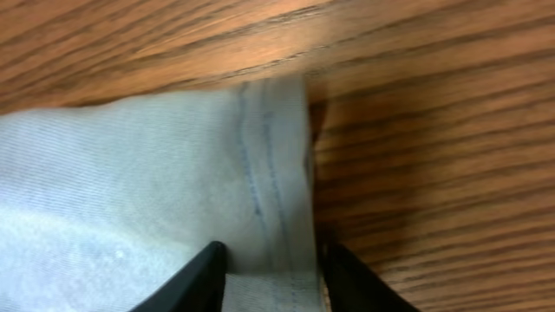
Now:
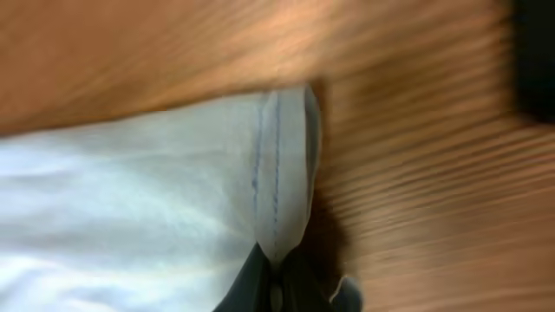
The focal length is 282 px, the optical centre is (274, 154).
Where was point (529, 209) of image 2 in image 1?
out of view
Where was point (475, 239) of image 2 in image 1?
out of view
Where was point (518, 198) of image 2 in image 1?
out of view
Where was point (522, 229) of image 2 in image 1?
out of view
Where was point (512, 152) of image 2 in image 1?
out of view
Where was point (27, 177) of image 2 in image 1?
out of view
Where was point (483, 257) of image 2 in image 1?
out of view
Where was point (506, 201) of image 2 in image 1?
out of view
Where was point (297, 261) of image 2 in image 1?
on the gripper
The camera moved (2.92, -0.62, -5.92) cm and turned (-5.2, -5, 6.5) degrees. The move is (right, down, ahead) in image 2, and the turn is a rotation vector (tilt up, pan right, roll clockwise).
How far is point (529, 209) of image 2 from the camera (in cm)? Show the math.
Match in image 1: out of view, so can't triangulate
Estimated depth ≈ 13.1 cm
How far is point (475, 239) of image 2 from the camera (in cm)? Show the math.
Match in image 1: out of view, so can't triangulate
Estimated depth ≈ 14.1 cm
